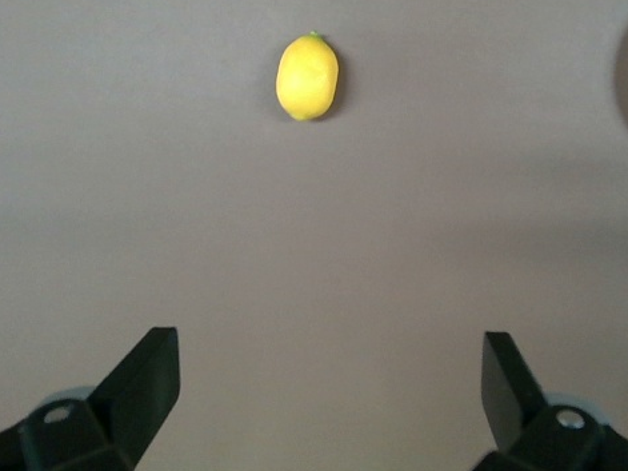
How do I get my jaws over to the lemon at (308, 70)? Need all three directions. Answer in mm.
left by 46 mm; up by 122 mm; forward by 362 mm
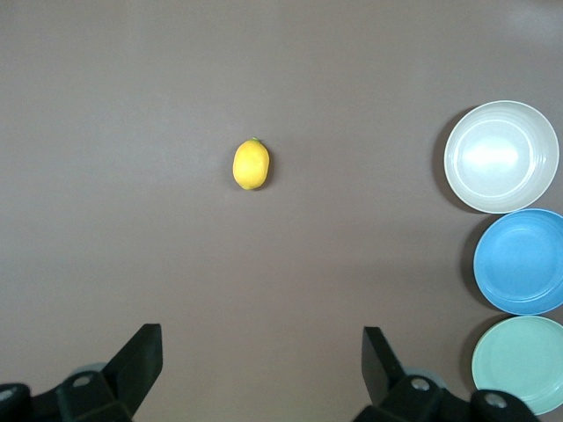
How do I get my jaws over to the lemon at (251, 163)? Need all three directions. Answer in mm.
left by 47 mm; up by 113 mm; forward by 427 mm
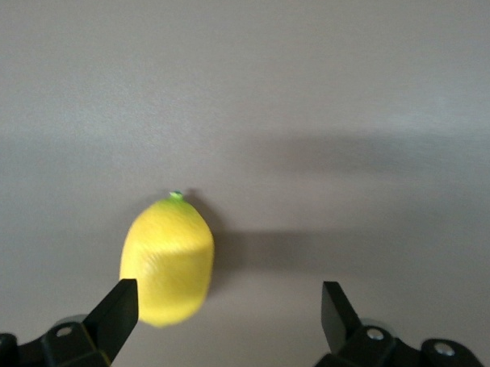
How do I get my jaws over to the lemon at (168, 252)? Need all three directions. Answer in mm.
left by 42 mm; up by 12 mm; forward by 35 mm
